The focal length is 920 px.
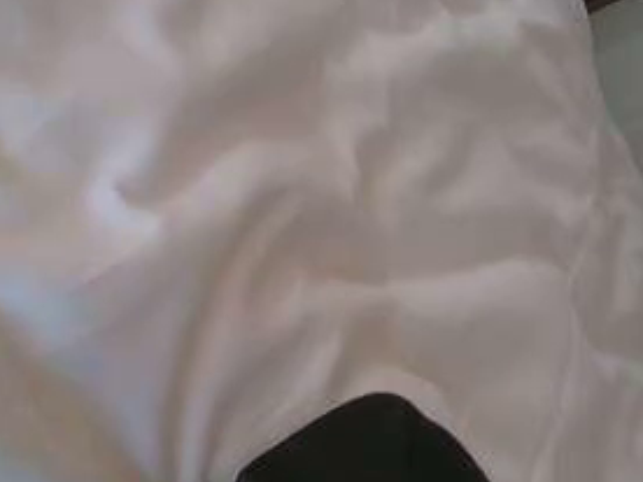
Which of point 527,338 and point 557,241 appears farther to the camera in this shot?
point 557,241

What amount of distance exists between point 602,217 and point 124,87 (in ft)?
2.266

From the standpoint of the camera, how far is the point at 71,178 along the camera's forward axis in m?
0.207

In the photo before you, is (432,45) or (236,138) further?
(432,45)

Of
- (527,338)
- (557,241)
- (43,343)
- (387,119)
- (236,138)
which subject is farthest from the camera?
(557,241)

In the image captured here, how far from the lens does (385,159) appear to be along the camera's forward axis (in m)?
0.410

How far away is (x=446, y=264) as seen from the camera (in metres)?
0.428

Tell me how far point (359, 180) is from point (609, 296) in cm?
47.4

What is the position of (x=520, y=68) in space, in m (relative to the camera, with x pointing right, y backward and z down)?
(0.152, -0.735, -0.131)

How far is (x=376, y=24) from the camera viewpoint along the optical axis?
0.465m

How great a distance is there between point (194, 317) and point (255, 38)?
133mm

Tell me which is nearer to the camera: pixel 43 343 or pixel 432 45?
pixel 43 343

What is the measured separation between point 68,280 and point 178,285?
37mm

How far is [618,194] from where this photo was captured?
1.084m

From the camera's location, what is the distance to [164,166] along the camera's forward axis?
0.781 feet

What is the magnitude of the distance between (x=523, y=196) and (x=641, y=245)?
1.852 feet

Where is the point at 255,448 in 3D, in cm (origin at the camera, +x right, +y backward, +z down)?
(-1.7, -23.4, 5.4)

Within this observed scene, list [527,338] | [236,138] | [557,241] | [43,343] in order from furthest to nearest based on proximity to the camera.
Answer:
[557,241] → [527,338] → [236,138] → [43,343]

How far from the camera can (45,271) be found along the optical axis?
0.609 ft

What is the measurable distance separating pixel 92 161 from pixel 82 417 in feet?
0.215

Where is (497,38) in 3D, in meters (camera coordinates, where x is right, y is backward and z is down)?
(0.126, -0.692, -0.145)

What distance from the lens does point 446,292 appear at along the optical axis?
411 mm

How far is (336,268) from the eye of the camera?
1.014 ft
